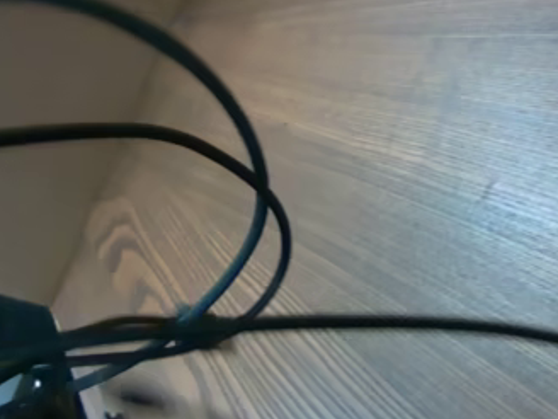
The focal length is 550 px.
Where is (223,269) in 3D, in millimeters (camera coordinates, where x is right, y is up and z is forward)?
(-51, -58, 538)

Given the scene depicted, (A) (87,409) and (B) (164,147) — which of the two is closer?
(A) (87,409)

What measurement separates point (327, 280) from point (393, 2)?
0.23 meters

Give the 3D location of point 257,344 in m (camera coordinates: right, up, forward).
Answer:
(-0.016, -0.110, 0.454)

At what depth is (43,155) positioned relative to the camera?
88.5 centimetres

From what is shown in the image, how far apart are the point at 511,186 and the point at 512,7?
125 millimetres

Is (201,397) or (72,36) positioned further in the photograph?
(72,36)

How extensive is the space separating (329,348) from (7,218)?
679 mm

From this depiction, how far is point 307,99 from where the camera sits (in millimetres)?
508

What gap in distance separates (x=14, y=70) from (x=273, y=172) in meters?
0.52

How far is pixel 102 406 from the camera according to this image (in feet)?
2.20

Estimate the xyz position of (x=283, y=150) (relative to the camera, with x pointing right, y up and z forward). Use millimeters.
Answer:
(5, 54, 514)

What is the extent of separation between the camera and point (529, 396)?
257 mm

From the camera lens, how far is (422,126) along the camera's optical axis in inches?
14.80

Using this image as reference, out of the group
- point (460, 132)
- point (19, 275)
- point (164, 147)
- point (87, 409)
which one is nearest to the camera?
point (460, 132)

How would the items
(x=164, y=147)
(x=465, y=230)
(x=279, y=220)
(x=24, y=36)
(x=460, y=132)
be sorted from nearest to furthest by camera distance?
(x=465, y=230)
(x=460, y=132)
(x=279, y=220)
(x=164, y=147)
(x=24, y=36)

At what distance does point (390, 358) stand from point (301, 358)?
0.09 m

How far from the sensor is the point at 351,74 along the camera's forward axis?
1.525 feet

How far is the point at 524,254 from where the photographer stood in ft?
0.93

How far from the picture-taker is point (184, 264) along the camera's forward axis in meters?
0.61

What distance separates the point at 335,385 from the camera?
369 mm

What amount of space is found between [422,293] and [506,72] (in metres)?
0.15
